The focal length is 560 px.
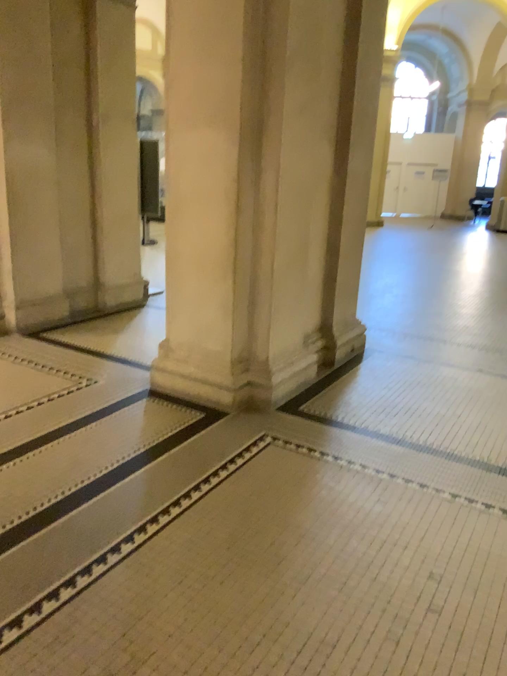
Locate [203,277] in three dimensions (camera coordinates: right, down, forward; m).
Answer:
(-0.32, -0.35, 3.71)

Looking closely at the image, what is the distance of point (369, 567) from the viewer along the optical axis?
2.25 metres

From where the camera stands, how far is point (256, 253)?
3.66m

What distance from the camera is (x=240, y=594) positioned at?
2078 mm

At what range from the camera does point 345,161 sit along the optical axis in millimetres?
4344

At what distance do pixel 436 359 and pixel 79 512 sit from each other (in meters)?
3.30

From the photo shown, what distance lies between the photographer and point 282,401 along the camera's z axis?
3805 mm

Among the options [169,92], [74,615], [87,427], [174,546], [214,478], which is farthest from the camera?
[169,92]

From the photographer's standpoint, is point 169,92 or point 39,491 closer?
point 39,491

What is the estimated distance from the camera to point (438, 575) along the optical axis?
2.22 meters

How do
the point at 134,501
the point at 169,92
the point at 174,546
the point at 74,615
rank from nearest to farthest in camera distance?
the point at 74,615
the point at 174,546
the point at 134,501
the point at 169,92

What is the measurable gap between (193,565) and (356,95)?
3653 millimetres

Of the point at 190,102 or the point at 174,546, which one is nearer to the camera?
the point at 174,546

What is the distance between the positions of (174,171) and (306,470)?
204 cm

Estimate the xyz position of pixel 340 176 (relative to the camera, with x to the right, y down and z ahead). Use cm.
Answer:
(68, -118, 433)

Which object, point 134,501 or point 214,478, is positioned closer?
point 134,501

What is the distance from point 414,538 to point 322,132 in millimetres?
2778

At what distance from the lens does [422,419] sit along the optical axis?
363 cm

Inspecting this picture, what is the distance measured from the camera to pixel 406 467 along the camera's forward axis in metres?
3.03

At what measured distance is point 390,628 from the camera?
1.95 metres

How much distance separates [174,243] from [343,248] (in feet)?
4.77

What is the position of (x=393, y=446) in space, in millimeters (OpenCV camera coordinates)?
(821, 674, 3268)

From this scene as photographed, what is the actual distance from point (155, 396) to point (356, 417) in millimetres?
1347
